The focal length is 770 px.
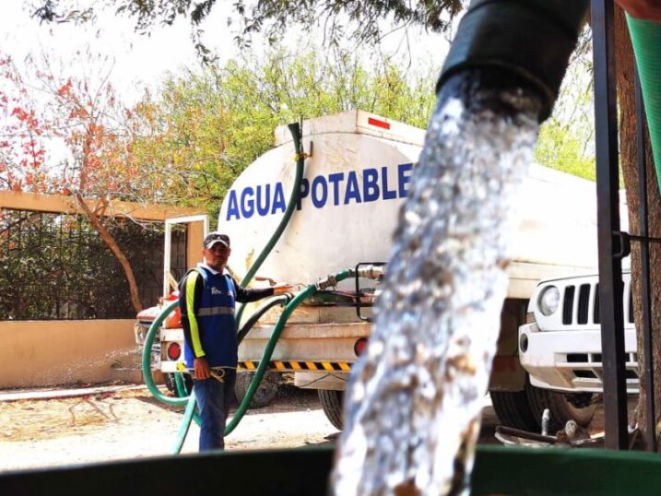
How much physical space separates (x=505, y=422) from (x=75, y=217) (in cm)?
869

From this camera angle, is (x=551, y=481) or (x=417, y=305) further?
(x=551, y=481)

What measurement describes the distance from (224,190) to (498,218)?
1502cm

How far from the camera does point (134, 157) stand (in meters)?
14.2

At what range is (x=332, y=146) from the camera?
20.3 ft

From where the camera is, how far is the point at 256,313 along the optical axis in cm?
608

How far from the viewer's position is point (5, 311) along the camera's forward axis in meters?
12.3

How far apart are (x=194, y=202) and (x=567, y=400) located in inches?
401

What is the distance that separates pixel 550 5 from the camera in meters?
0.79

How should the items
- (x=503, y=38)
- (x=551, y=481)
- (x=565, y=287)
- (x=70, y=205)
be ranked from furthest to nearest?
(x=70, y=205) → (x=565, y=287) → (x=551, y=481) → (x=503, y=38)

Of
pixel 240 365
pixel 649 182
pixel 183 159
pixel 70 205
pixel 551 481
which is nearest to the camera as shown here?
pixel 551 481

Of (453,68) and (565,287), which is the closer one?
(453,68)

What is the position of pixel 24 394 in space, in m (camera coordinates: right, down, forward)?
(-4.21, 2.01, 10.67)

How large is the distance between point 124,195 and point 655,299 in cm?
1192

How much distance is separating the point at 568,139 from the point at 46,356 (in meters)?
15.3

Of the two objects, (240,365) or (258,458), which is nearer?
(258,458)

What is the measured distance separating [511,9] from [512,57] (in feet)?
0.19

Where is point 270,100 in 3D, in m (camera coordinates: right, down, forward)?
(-1.37, -3.37, 17.63)

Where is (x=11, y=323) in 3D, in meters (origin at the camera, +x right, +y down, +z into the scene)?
(-4.78, 1.13, 11.64)

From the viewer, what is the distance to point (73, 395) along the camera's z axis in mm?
10537

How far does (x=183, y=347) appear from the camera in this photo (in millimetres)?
6136

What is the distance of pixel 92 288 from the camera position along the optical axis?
13122 mm

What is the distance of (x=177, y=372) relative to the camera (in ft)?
21.1
